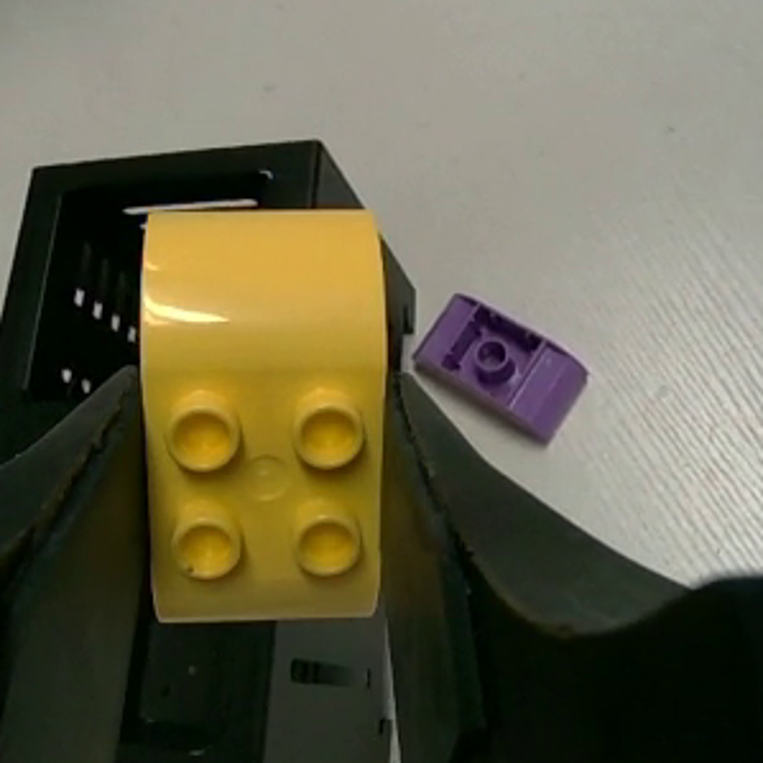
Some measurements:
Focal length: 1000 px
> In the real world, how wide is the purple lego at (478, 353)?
1.4 inches
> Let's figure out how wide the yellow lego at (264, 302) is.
1.2 inches
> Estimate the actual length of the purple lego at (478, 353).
2.4 inches
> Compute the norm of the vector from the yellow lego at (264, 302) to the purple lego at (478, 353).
10.6 inches
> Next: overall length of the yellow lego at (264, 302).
2.2 inches
